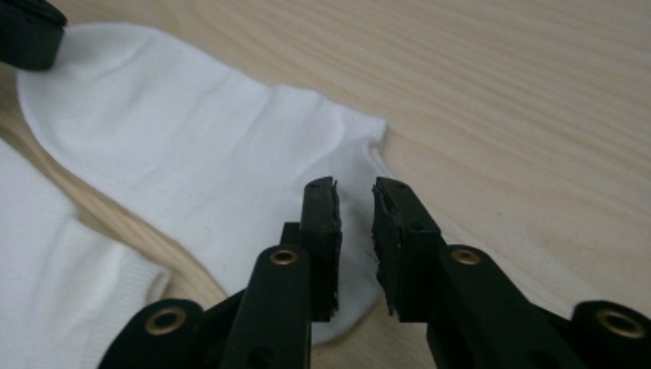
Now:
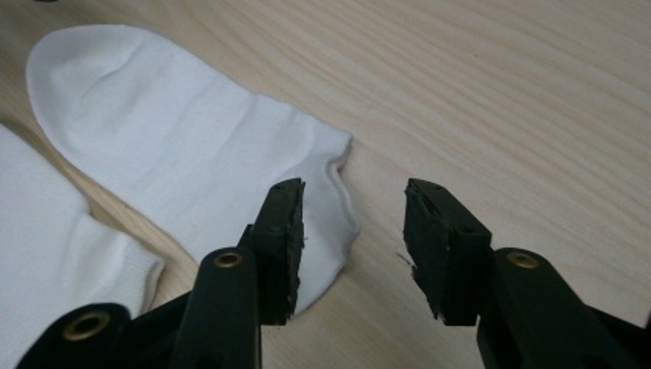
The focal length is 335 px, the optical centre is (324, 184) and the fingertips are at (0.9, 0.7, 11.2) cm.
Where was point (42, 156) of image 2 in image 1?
[26, 159]
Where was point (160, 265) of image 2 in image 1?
[165, 277]
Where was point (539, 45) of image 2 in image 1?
[571, 32]
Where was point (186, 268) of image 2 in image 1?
[197, 282]
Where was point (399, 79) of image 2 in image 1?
[430, 68]
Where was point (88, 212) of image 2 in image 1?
[77, 218]
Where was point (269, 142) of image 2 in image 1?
[294, 132]
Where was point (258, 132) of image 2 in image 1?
[281, 124]
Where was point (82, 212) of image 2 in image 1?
[69, 218]
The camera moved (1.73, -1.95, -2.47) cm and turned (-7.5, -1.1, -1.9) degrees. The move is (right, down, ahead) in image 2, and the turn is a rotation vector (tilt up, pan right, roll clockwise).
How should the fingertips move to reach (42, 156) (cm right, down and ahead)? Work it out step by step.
Match in image 1: (26, 159)
Lens distortion: small
With the camera's turn undone = (26, 159) rotated by (7.5, 1.1, 1.9) degrees = (33, 105)
Parallax in y = 105 - 156 = -51 px
Pixels from centre = 105 - 184 = -79 px
Depth = (focal length · move down - pixels from centre · move ahead) / parallax = (335 · (-1.95) - (-79) · (-2.47)) / (-51) = (-653.25 - 195.13) / (-51) = -848.38 / (-51) = 16.6 cm
Right of the camera ≈ -14.2 cm
Down from the camera ≈ -1.4 cm
From the fingertips = (right, down, depth) - fingertips = (-14.2, -1.4, 16.6) - (0.9, 0.7, 11.2) = (-15.1, -2.1, 5.4) cm
Between the fingers? no
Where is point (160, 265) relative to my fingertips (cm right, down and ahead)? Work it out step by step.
Match in image 1: (165, 277)
Lens distortion: small
With the camera's turn undone = (165, 277) rotated by (7.5, 1.1, 1.9) degrees = (175, 226)
Parallax in y = 226 - 265 = -39 px
Pixels from centre = 226 - 184 = 42 px
Depth = (focal length · move down - pixels from centre · move ahead) / parallax = (335 · (-1.95) - 42 · (-2.47)) / (-39) = (-653.25 - (-103.74)) / (-39) = -549.51 / (-39) = 14.1 cm
Right of the camera = (x - centre x) · depth / focal length = (160 - 324) · 14.1 / 335 = -6.9 cm
Down from the camera = (y - centre y) · depth / focal length = (265 - 184) · 14.1 / 335 = 3.4 cm
From the fingertips = (right, down, depth) - fingertips = (-6.9, 3.4, 14.1) - (0.9, 0.7, 11.2) = (-7.8, 2.7, 2.9) cm
Between the fingers? no
